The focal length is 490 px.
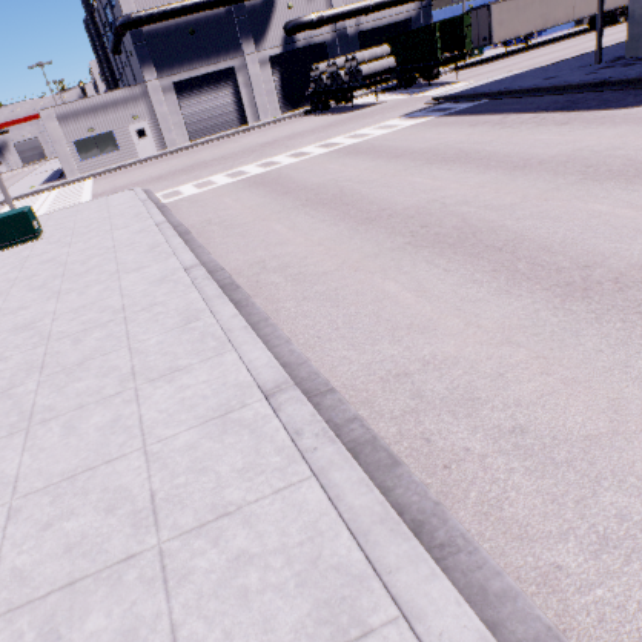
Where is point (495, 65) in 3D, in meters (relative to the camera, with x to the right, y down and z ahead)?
(12.32, -18.45, 37.50)

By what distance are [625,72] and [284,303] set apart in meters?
17.3

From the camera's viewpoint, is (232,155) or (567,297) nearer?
(567,297)

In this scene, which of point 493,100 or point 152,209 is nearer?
point 152,209

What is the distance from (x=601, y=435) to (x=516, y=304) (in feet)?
7.59

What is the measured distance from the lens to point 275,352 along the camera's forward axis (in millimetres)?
6039

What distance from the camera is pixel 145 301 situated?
807cm

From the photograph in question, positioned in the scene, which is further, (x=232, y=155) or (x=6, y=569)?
(x=232, y=155)

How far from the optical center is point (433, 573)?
9.52ft

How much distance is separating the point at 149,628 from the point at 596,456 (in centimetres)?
333

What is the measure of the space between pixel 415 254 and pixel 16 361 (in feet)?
21.1

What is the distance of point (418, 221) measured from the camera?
9.59m

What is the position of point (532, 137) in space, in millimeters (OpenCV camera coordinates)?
(5495, -4855, 13823)

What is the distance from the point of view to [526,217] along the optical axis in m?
8.61

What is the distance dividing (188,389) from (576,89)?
62.8 ft

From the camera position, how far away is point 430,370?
521 centimetres

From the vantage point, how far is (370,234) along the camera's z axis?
31.3ft

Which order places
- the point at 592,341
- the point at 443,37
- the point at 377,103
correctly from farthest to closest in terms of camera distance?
the point at 443,37 > the point at 377,103 > the point at 592,341

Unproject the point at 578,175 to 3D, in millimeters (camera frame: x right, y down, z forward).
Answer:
(4813, -2751, 9992)

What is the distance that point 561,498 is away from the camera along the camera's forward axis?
358cm

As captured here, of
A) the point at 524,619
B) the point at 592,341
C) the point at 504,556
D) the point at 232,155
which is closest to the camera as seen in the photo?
the point at 524,619

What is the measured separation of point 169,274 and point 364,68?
2662 cm

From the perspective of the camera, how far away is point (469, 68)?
134 feet
